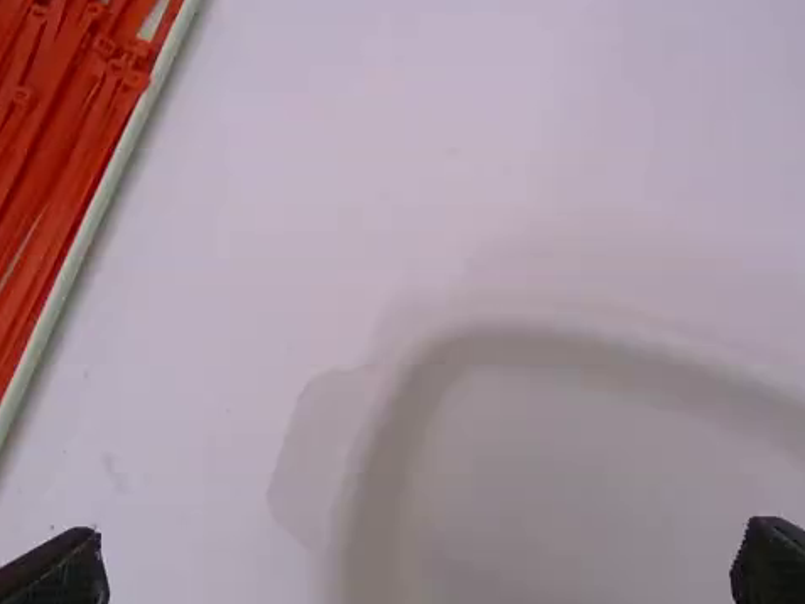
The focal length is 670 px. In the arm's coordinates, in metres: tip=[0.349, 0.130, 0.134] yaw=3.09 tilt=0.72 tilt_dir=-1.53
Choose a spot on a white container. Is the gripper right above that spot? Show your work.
White container: pixel (605, 496)
Where the gripper would land: (463, 520)
Error right in the image ≈ 0.054 m
Error up in the image ≈ 0.008 m
Image right, in the arm's axes = (cos(yaw), sin(yaw)) = (cos(3.09), sin(3.09)) = (-0.999, 0.052)
Image up, in the arm's axes = (-sin(yaw), cos(yaw)) = (-0.052, -0.999)
Move = error right × image right + error up × image up = 0.054 × (-0.999, 0.052) + 0.008 × (-0.052, -0.999) = (-0.054, -0.005) m
New position = tip + move = (0.349, 0.130) + (-0.054, -0.005) = (0.295, 0.125) m
Length of the move = √((-0.054)² + (-0.005)²) = 0.054 m
Lined up (within 0.02 m)? 0.054 ≥ 0.02, so no
